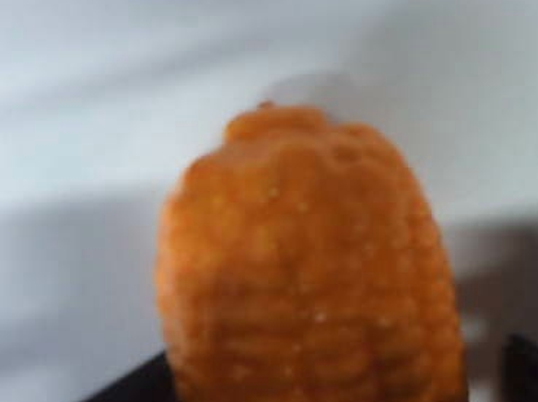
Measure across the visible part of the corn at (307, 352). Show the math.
True size ~ 4.6 cm
Endpoints: (176, 375), (460, 326)
Size in pixels = sqrt((460 - 176)**2 + (375 - 326)**2) = 288 px
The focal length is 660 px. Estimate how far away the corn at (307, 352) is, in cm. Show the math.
Depth = focal length * true size / size in pixels = 660 * 4.6 / 288 = 10.5 cm
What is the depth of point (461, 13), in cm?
14.8
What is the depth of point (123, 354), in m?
0.15
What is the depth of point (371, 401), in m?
0.10
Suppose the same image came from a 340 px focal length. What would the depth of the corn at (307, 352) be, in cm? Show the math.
Depth = focal length * true size / size in pixels = 340 * 4.6 / 288 = 5.4 cm
